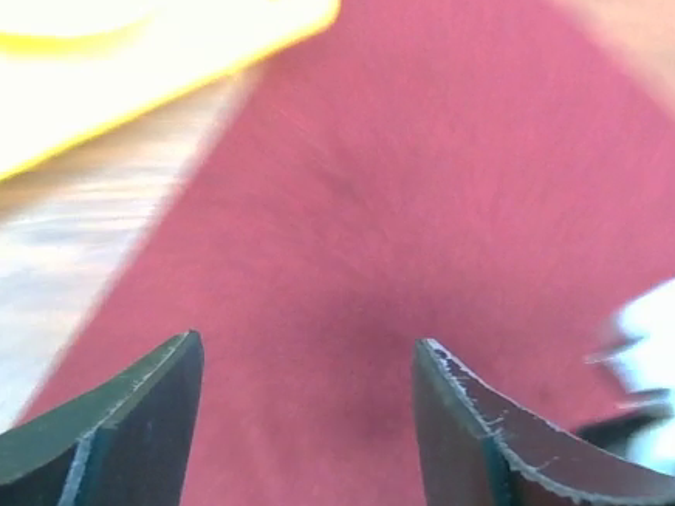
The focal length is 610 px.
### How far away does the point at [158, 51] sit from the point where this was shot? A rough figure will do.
36 centimetres.

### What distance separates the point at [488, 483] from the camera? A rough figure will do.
8 centimetres.

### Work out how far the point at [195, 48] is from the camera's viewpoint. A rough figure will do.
32 centimetres.

